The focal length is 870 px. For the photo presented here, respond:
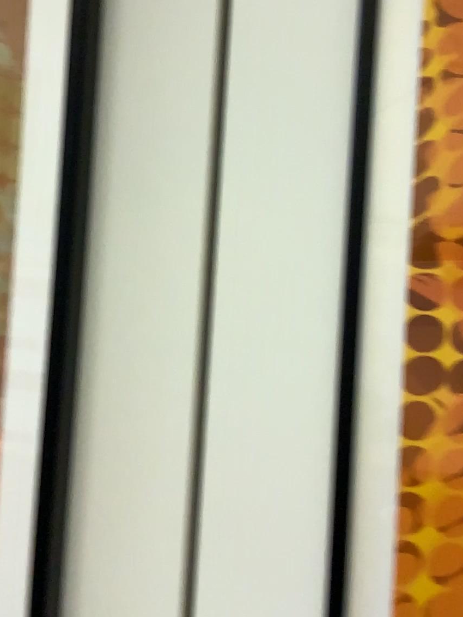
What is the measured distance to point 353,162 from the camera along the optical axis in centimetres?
56

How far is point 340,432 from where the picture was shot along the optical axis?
0.55 metres

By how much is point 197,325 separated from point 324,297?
0.09 m

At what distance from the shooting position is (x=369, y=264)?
0.54 metres

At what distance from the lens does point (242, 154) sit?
1.90 ft

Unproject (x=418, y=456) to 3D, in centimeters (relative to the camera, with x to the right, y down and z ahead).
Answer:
(11, 9, 53)

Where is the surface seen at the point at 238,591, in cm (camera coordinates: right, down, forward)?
(0, 18, 59)

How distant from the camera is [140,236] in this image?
595 millimetres

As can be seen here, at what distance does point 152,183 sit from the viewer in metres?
0.59

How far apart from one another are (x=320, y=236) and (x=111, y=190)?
0.15 metres

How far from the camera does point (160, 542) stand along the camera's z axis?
60 centimetres

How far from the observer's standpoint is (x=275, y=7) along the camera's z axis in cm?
58

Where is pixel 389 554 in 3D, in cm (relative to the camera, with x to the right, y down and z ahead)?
(10, 15, 54)

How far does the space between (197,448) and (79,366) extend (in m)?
0.10

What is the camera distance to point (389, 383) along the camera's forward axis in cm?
54
